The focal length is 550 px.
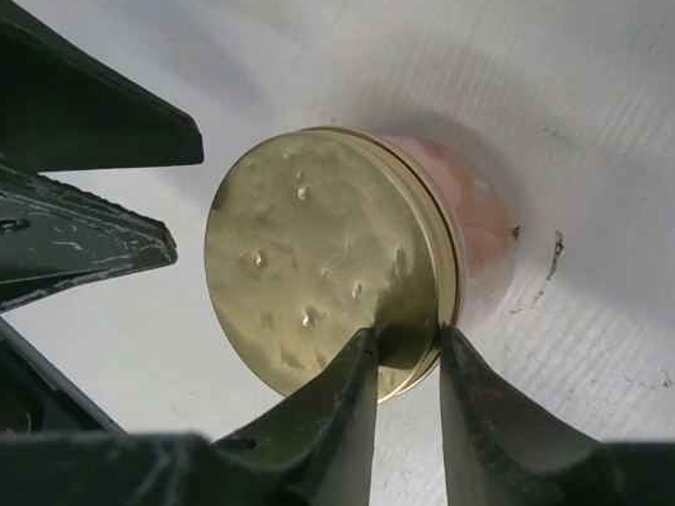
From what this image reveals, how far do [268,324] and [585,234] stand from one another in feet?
0.349

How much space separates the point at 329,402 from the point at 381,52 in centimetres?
15.1

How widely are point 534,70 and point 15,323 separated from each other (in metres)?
0.375

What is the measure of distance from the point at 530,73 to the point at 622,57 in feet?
0.093

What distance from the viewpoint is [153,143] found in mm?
193

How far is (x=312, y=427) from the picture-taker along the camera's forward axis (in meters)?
0.082

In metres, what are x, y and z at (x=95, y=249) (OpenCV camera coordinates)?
(-0.063, -0.001, 0.154)

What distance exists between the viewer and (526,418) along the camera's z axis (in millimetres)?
80

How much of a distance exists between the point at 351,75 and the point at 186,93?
90mm

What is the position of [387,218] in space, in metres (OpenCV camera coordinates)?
(0.013, -0.009, 0.139)

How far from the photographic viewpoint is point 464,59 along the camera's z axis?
7.37 inches

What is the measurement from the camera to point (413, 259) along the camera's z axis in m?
0.136

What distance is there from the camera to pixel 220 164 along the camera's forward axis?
0.262 metres

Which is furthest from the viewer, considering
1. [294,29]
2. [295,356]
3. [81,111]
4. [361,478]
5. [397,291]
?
[294,29]

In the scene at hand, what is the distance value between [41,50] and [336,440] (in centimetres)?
15.3

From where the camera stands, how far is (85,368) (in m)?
0.363

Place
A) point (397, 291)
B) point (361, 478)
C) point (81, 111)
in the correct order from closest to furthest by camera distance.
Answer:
1. point (361, 478)
2. point (397, 291)
3. point (81, 111)

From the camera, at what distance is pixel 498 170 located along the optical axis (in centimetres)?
18.7

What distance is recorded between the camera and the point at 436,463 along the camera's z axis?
0.226m

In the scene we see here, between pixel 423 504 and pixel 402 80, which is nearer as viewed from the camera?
pixel 402 80

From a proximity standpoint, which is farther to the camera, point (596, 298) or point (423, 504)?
point (423, 504)

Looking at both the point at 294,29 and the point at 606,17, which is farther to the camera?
the point at 294,29

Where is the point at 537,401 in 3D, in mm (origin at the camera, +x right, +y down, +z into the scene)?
(74, 55, 195)
